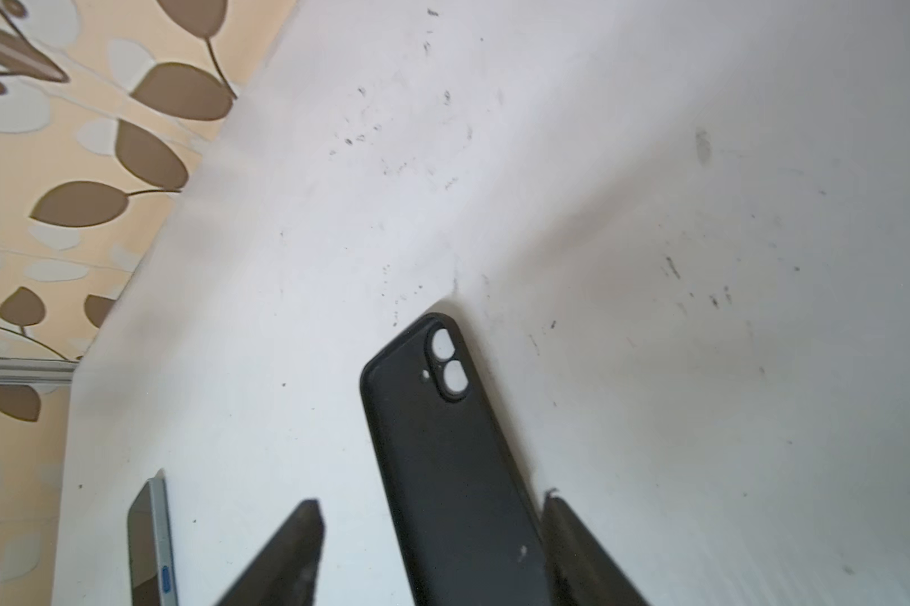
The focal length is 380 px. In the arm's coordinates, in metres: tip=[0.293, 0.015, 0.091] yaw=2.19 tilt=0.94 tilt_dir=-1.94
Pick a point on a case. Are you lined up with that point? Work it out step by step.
Case: pixel (439, 445)
Going straight down, the gripper lands at: (546, 480)
Error right in the picture ≈ -0.053 m
Error up in the picture ≈ 0.012 m
Picture right, in the arm's axes = (cos(yaw), sin(yaw)) = (cos(2.19), sin(2.19)) = (-0.580, 0.814)
Picture up, in the arm's axes = (-sin(yaw), cos(yaw)) = (-0.814, -0.580)
Move = error right * picture right + error up * picture up = -0.053 * (-0.580, 0.814) + 0.012 * (-0.814, -0.580) = (0.021, -0.050) m
Target = tip + move = (0.293, 0.015) + (0.021, -0.050) = (0.314, -0.035) m
Distance to move = sqrt(0.021^2 + (-0.050)^2) = 0.054 m
Lined up (within 0.02 m)? 0.054 >= 0.02, so no
